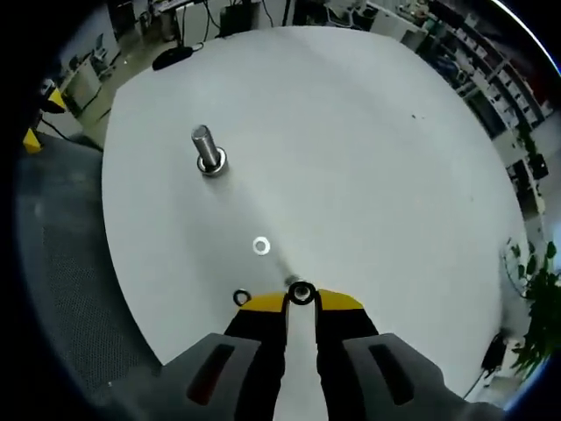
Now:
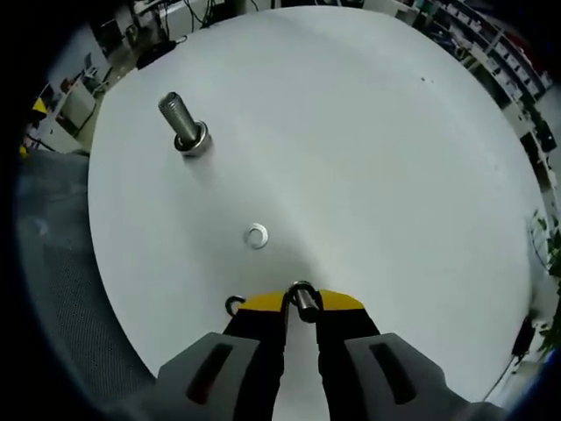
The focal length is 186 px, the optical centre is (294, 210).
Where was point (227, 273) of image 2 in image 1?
[236, 272]
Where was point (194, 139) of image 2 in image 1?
[215, 164]
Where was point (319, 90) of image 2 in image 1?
[319, 127]
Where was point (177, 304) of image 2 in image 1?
[191, 294]
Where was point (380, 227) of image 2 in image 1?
[354, 247]
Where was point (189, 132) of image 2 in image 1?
[212, 159]
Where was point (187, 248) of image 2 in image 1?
[204, 250]
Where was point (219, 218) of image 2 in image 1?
[232, 230]
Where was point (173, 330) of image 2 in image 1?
[184, 315]
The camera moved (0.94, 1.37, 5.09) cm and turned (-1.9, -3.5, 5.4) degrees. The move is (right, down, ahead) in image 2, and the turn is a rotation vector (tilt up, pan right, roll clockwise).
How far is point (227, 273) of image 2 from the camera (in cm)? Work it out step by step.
Same point in image 1: (236, 272)
Lens distortion: too large to triangulate
Estimated depth ≈ 13.4 cm
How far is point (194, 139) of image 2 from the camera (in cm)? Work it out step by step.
Same point in image 1: (215, 164)
Lens distortion: too large to triangulate
Estimated depth ≈ 14.3 cm
